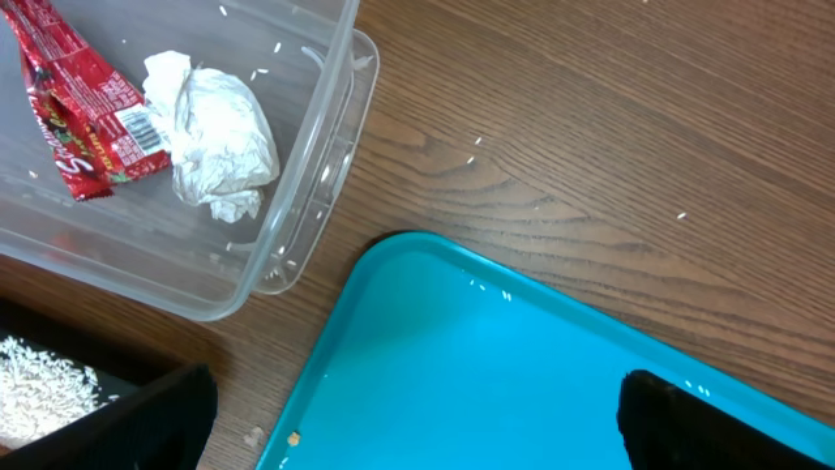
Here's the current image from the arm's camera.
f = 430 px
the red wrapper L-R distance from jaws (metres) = left by 0.188
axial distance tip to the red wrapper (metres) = 0.176
